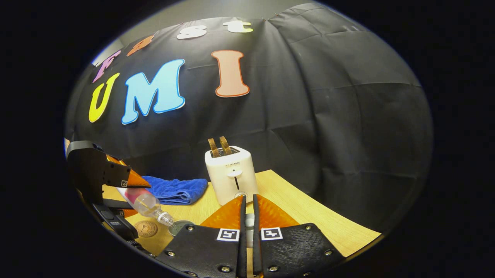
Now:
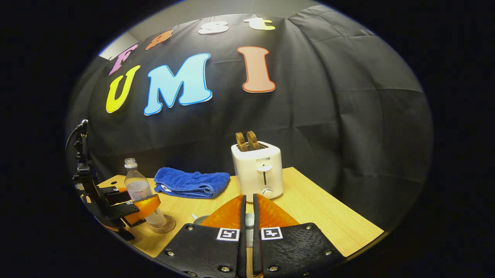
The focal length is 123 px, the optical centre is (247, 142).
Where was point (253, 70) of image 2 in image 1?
[226, 74]
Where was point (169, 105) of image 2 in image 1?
[144, 113]
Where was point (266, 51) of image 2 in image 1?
[240, 55]
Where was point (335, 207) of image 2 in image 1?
[313, 209]
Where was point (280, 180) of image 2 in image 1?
[254, 184]
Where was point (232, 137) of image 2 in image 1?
[207, 143]
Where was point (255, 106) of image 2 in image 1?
[229, 110]
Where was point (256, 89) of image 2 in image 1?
[229, 94]
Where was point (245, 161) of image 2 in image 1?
[216, 167]
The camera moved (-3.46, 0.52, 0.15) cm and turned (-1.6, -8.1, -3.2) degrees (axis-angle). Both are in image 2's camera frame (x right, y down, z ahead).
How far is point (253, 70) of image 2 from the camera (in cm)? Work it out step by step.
Match in image 1: (226, 74)
Lens distortion: too large to triangulate
Depth ≈ 48.7 cm
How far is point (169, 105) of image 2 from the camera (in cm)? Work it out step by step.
Match in image 1: (144, 113)
Lens distortion: too large to triangulate
Depth ≈ 41.9 cm
